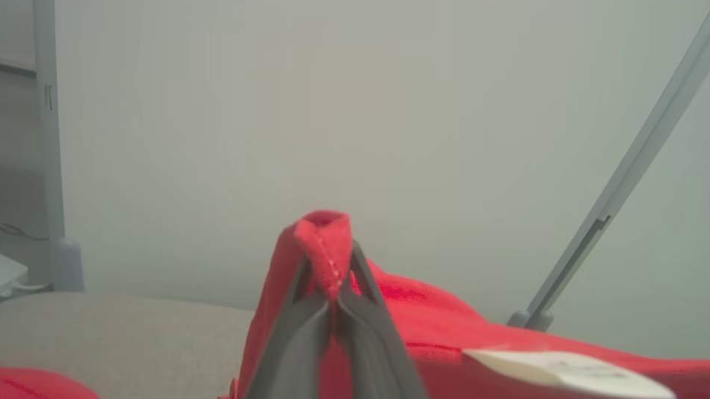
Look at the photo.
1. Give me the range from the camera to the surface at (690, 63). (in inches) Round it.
About 24 in.
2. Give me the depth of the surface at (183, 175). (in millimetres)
About 546 mm.
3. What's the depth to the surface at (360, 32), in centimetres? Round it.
About 50 cm.
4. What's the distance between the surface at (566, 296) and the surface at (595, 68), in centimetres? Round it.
About 49 cm.
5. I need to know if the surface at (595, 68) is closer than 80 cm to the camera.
Yes.
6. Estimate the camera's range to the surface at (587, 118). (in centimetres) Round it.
About 64 cm.
